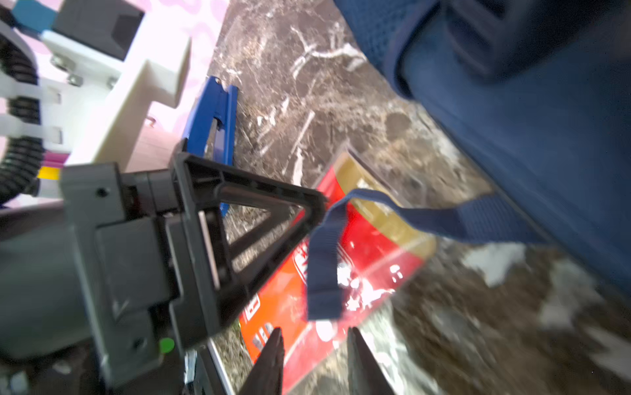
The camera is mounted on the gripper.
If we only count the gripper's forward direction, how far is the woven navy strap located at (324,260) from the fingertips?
4.9 centimetres.
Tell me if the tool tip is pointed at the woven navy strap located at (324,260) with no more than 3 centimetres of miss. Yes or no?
Yes.
